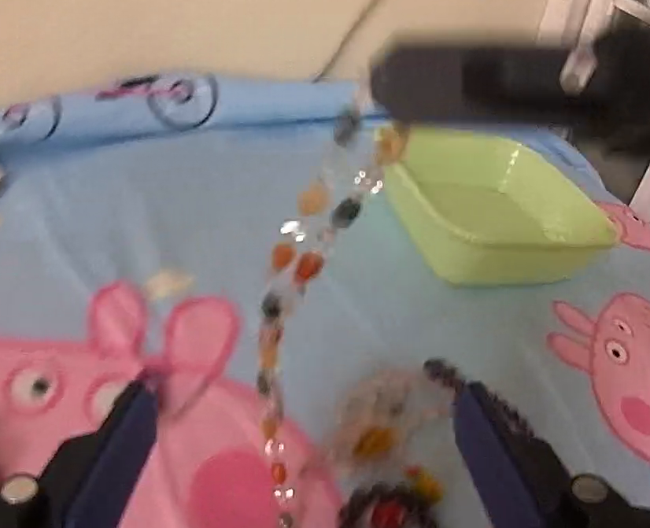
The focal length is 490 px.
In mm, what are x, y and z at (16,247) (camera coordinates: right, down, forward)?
(-205, -12, 276)

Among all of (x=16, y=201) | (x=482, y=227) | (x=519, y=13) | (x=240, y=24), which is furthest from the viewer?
(x=519, y=13)

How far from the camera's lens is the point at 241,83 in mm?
457

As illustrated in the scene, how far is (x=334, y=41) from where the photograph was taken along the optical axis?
50.1cm

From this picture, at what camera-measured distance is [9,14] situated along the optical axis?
30.9 cm

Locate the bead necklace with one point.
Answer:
(288, 288)

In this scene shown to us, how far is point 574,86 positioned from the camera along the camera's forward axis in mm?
76

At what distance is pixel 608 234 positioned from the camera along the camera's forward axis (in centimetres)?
33.8

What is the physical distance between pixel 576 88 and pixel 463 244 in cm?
22.2

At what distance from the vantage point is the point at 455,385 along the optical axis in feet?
0.849

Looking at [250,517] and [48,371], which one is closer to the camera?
[250,517]

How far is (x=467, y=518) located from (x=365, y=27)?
49.9cm

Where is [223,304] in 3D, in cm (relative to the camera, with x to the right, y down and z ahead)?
(-5.8, 2.4, 27.7)

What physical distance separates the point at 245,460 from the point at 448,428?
0.106 meters

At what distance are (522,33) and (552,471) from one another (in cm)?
72.8

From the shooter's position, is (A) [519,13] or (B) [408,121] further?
(A) [519,13]

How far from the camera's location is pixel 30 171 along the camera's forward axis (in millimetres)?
344

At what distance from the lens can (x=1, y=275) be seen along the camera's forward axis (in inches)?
10.00

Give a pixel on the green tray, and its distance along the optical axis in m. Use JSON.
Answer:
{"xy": [494, 216], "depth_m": 0.421}

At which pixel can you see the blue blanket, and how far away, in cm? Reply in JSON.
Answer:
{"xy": [60, 216], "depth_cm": 30.9}
